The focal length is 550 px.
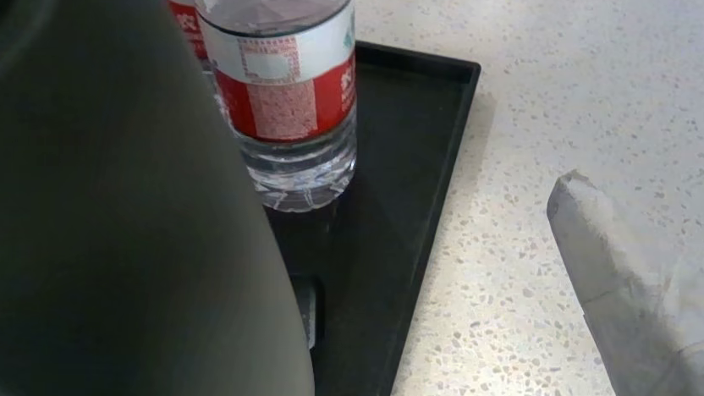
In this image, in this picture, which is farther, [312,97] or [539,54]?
[539,54]

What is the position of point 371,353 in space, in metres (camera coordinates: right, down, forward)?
(0.008, 0.069, 0.238)

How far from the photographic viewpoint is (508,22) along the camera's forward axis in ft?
1.25

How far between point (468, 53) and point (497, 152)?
0.08 metres

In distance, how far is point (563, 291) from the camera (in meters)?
0.26

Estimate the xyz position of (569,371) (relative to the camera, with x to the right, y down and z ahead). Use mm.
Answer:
(93, 76, 239)

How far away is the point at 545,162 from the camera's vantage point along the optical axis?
12.16 inches

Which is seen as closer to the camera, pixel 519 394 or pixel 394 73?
pixel 519 394

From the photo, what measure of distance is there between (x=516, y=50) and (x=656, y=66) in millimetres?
84

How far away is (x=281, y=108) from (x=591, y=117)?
0.20m

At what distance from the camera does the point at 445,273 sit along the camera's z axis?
0.27m

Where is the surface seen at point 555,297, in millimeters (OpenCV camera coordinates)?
(95, 47, 260)

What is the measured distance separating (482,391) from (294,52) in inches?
6.32

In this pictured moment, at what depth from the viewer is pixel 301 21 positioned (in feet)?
0.65

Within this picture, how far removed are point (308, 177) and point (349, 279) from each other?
53mm

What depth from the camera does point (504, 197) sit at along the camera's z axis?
29.4cm

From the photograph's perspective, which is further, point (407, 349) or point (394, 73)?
point (394, 73)

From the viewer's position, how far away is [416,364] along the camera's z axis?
24.0 centimetres

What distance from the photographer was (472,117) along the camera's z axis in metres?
0.33

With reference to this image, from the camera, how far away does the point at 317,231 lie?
276 mm

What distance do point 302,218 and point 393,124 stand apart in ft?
0.27
